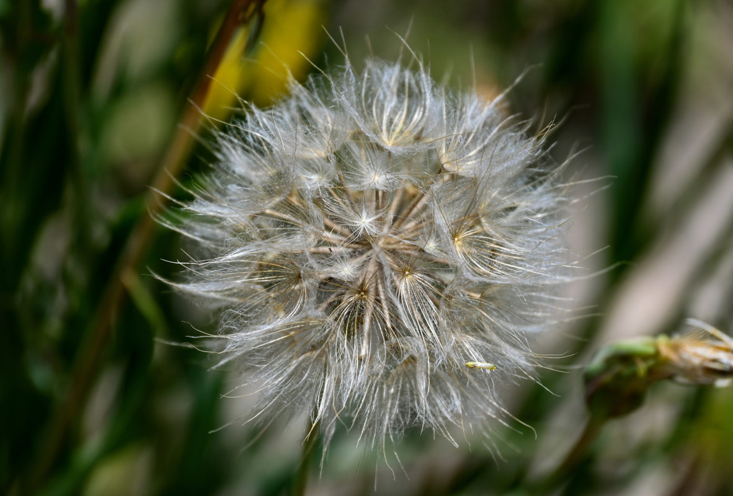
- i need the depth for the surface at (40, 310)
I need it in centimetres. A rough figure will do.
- approx. 12 centimeters
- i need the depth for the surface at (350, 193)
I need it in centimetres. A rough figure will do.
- approx. 9 centimeters
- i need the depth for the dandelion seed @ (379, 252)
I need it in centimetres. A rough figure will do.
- approx. 9 centimeters
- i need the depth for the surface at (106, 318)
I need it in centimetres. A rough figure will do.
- approx. 10 centimeters
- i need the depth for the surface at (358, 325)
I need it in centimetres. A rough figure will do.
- approx. 9 centimeters
